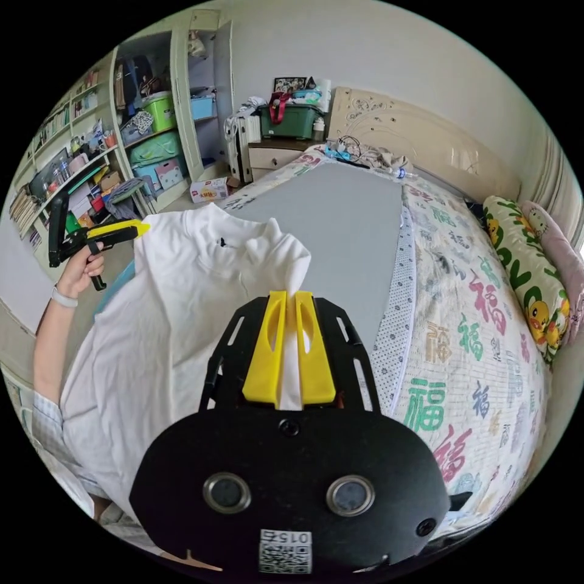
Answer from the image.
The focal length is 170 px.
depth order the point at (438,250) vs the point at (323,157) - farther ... The point at (323,157).
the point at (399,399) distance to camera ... 217 millimeters.
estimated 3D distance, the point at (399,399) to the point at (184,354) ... 352 millimeters.
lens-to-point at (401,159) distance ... 848 millimeters.
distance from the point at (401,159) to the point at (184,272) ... 1469 millimeters.
